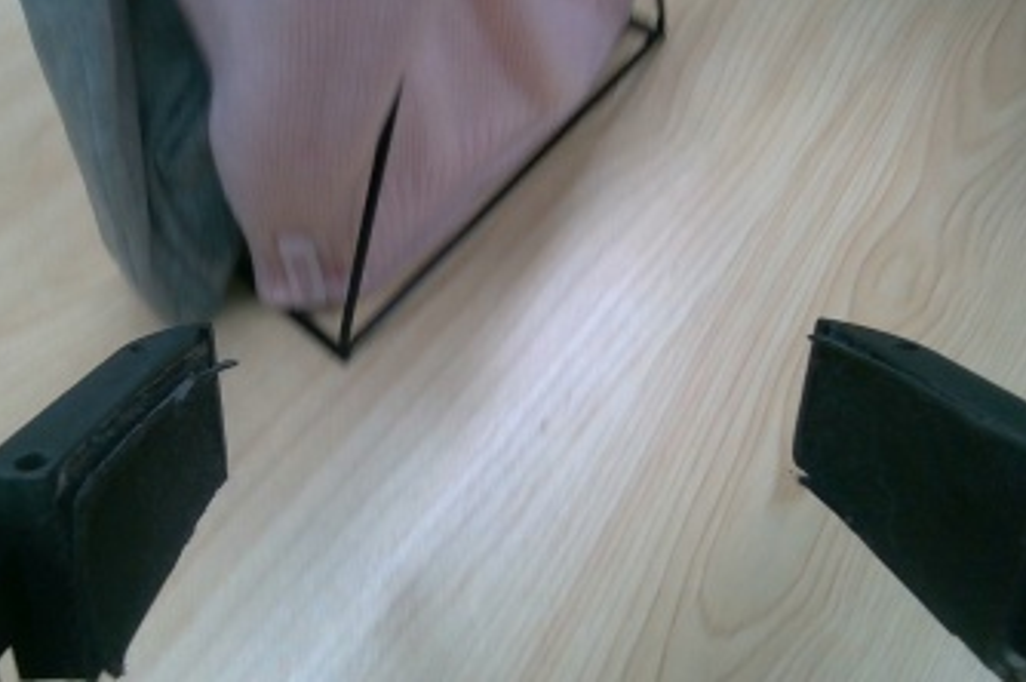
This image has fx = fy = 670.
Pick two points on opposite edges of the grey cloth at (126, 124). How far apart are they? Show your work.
Actual size ≈ 3.6 cm
Opposite edges: (72, 144), (206, 97)
Size in pixels = √((206 - 72)² + (144 - 97)²) = 142 px
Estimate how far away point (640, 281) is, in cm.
22.3
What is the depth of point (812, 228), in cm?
22.9
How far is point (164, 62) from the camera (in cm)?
15.9
